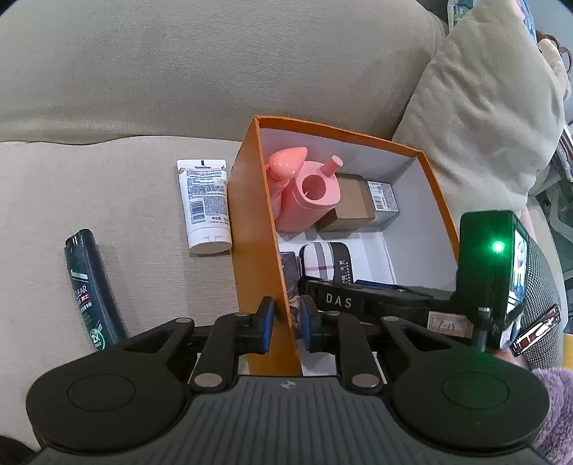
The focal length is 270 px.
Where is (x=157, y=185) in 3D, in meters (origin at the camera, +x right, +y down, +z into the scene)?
(-0.136, -0.051, 0.243)

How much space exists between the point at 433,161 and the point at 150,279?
36.6 centimetres

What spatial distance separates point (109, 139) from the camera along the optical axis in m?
0.261

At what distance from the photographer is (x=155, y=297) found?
0.671ft

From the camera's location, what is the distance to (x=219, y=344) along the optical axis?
0.251 feet

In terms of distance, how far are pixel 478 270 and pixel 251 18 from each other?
0.307 metres

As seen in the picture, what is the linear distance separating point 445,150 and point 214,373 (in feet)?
1.216

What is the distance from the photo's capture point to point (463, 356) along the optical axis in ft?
0.196

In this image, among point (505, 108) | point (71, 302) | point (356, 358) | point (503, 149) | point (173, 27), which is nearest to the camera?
point (356, 358)

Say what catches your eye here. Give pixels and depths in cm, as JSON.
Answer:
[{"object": "beige sofa", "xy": [107, 186], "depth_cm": 22.0}]

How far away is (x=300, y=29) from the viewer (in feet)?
0.774

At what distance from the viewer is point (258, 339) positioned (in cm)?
9.0

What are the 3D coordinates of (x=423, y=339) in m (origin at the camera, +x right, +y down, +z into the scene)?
(0.044, 0.035, 0.077)

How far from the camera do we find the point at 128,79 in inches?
8.65

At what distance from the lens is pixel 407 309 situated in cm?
14.9

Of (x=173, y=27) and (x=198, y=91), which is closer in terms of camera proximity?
(x=173, y=27)

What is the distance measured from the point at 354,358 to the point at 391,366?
0.018m

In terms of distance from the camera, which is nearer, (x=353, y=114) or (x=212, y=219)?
(x=212, y=219)
